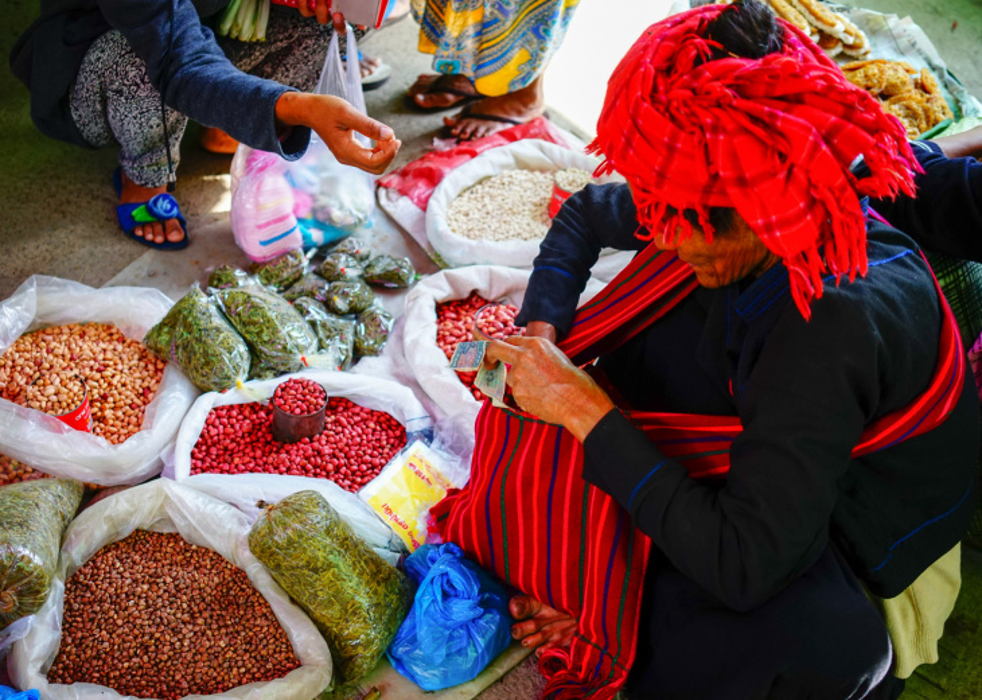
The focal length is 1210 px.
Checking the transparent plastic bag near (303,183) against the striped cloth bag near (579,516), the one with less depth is the striped cloth bag.
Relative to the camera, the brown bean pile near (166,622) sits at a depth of 1.71 m.
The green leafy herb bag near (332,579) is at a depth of 1.68 m.
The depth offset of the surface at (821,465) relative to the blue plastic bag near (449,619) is -0.34 m.
